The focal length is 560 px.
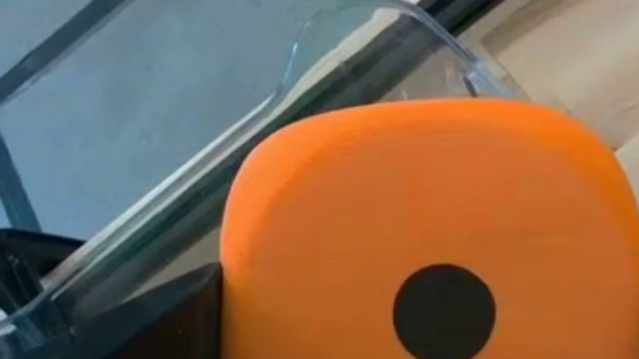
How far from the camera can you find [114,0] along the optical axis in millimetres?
1543

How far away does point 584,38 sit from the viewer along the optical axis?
26.1 centimetres

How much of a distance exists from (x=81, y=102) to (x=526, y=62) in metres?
1.418

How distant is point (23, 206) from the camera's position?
4.851 ft

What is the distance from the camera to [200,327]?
94mm

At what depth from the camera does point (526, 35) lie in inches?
10.69

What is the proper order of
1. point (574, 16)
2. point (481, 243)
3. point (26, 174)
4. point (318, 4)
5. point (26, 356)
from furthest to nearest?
point (26, 174)
point (318, 4)
point (574, 16)
point (481, 243)
point (26, 356)

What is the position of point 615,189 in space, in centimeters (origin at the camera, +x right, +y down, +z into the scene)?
(5.3, 0.2, 9.4)

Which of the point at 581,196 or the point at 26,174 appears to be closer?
the point at 581,196

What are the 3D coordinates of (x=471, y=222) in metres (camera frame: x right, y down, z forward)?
(0.026, 0.007, 0.094)

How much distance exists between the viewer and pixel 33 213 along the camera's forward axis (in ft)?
4.794

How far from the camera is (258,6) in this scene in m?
1.368

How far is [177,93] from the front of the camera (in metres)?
1.386

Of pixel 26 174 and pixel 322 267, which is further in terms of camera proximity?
pixel 26 174

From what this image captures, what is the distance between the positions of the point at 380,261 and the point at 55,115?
1582mm

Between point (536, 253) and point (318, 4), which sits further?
point (318, 4)

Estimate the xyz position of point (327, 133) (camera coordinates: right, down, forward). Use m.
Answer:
(0.002, -0.008, 0.100)

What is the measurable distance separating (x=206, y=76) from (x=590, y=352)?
1345 mm

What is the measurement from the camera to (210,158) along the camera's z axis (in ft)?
1.023

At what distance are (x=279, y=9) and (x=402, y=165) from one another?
1315 millimetres

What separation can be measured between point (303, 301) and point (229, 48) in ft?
4.364

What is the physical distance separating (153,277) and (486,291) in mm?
254

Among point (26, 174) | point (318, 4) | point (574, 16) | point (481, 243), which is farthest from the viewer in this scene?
point (26, 174)
